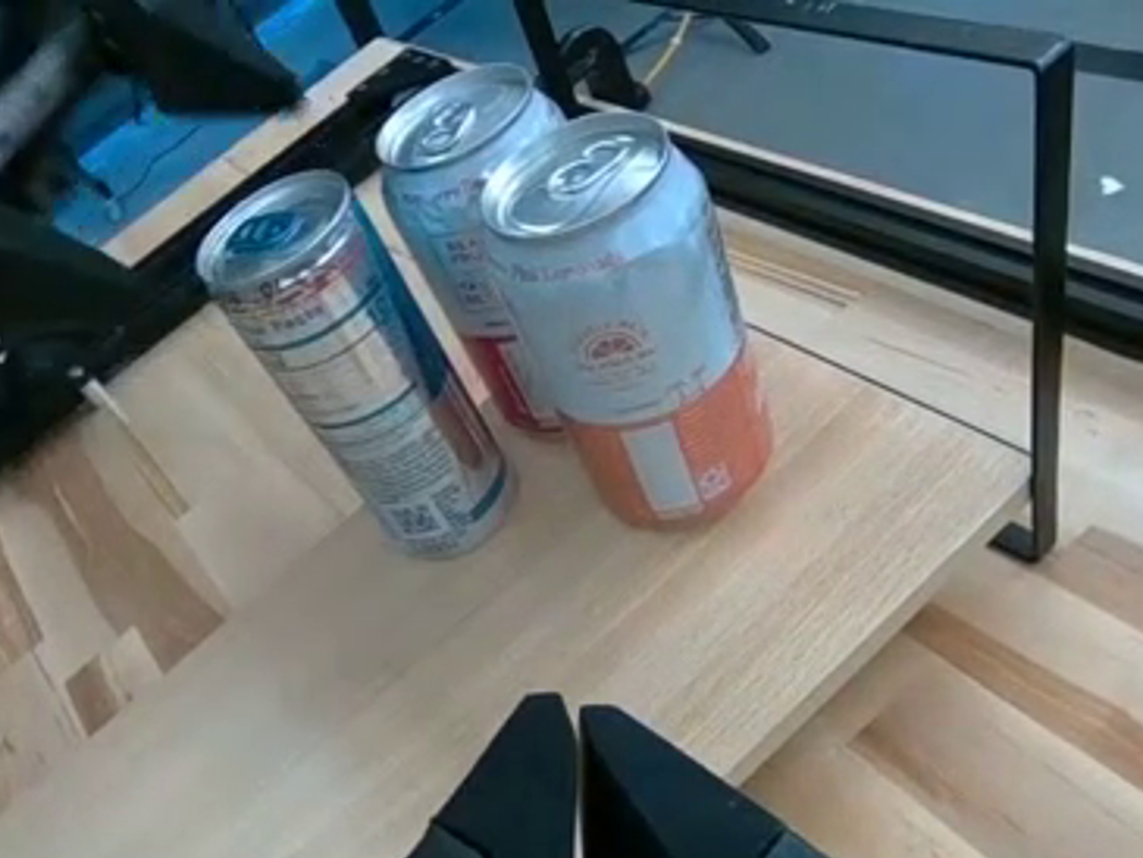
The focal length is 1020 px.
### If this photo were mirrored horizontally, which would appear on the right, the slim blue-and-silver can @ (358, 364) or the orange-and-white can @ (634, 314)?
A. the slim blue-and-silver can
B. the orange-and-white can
A

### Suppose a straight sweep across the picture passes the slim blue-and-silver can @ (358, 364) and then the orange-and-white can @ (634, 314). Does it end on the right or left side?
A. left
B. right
B

